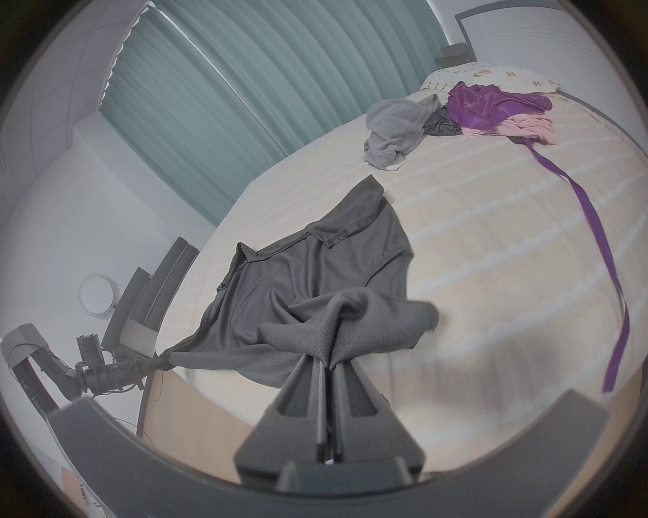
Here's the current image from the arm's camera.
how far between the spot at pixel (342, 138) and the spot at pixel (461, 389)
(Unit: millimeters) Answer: Approx. 959 millimeters.
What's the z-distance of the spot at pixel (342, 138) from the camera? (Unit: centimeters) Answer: Approx. 75.1 centimeters.
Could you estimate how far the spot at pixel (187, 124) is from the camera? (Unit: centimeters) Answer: Approx. 121.1 centimeters.
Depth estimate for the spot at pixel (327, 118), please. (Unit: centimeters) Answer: Approx. 123.0 centimeters.
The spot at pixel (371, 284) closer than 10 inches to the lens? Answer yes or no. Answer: Yes.
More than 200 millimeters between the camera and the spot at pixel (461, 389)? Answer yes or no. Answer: No.
